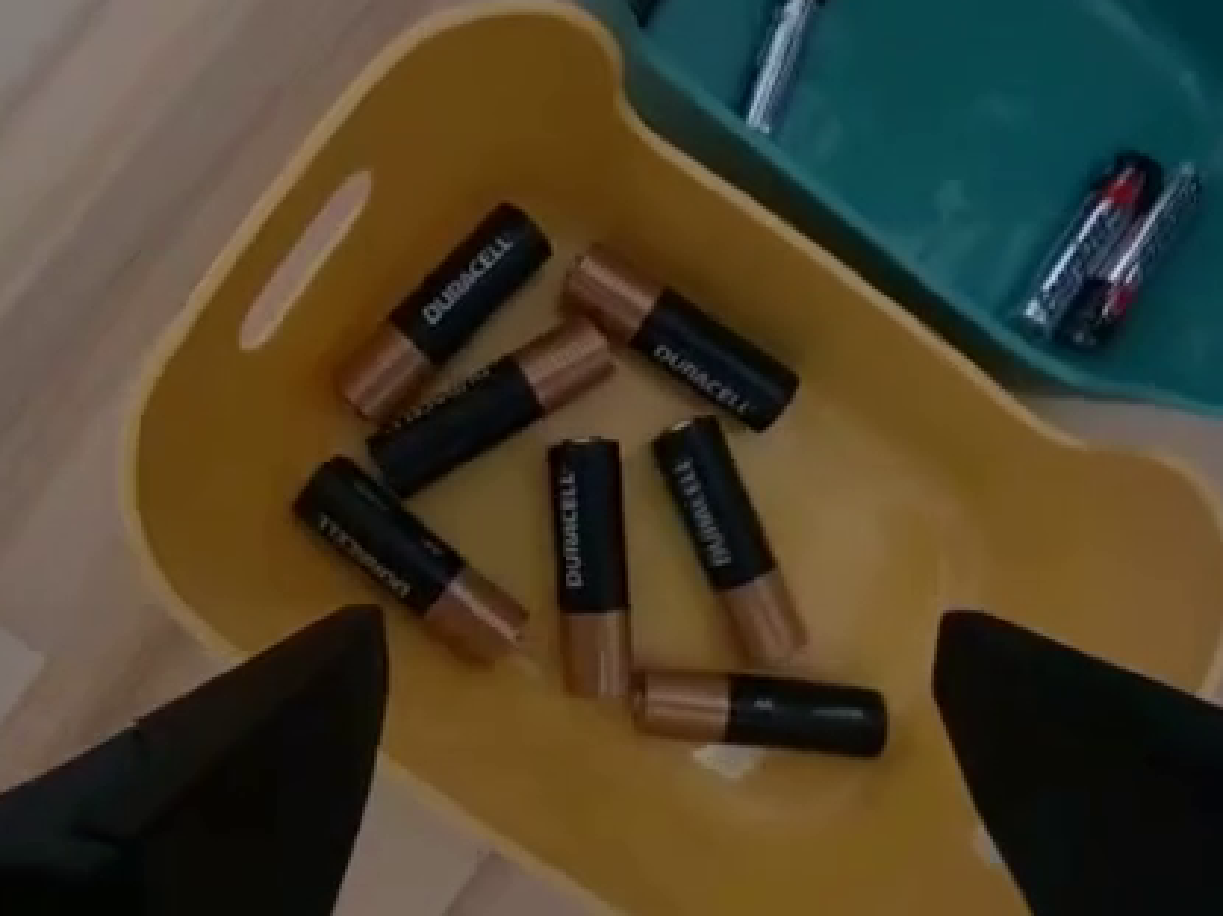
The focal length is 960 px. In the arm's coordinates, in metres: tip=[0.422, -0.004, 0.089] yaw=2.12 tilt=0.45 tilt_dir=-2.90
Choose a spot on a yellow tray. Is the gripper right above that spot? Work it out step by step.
Yellow tray: pixel (213, 449)
Spot straight below the gripper: (577, 615)
Error right in the image ~ -0.060 m
Error up in the image ~ 0.027 m
Image right, in the arm's axes = (cos(yaw), sin(yaw)) = (cos(2.12), sin(2.12)) = (-0.522, 0.853)
Image up, in the arm's axes = (-sin(yaw), cos(yaw)) = (-0.853, -0.522)
Move = error right * image right + error up * image up = -0.060 * (-0.522, 0.853) + 0.027 * (-0.853, -0.522) = (0.008, -0.065) m
New position = tip + move = (0.422, -0.004) + (0.008, -0.065) = (0.430, -0.069) m
Distance to move = sqrt(0.008**2 + (-0.065)**2) = 0.065 m
Lined up (within 0.02 m)? 0.065 >= 0.02, so no
